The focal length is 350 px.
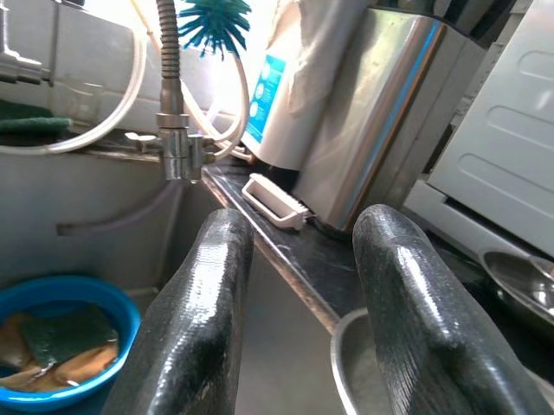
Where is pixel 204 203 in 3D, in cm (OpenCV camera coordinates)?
(-8.8, -0.4, 40.1)

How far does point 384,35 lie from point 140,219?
0.35m

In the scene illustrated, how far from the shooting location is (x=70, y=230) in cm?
39.9

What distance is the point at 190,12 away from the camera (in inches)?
10.06

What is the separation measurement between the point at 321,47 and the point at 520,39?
1.101 ft

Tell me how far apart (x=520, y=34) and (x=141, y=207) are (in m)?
0.58

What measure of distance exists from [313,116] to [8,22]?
0.31 meters

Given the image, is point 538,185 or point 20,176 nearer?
point 20,176

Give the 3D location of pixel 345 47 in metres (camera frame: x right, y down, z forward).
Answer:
(0.071, -0.171, 0.364)

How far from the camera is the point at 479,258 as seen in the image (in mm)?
381

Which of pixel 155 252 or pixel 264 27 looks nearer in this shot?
pixel 264 27

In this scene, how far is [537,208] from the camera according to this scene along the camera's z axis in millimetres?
469

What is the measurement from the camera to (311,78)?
1.198 feet

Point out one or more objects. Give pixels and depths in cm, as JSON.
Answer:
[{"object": "blue bowl", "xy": [61, 346], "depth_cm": 37.1}]

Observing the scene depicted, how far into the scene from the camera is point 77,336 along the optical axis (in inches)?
15.25

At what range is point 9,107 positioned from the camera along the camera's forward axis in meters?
0.33

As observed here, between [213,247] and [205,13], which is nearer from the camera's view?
[213,247]

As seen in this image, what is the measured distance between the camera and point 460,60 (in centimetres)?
32.4
